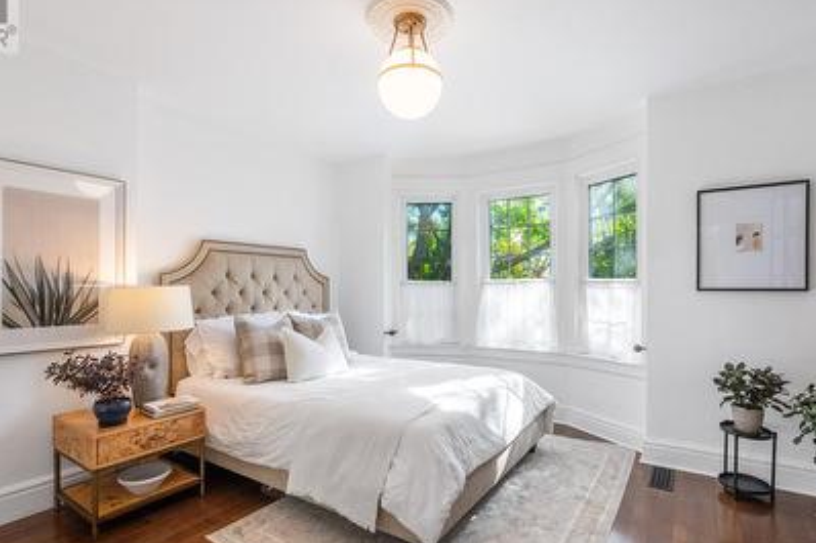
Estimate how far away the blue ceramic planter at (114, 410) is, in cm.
220.5
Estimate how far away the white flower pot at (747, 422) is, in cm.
247.3
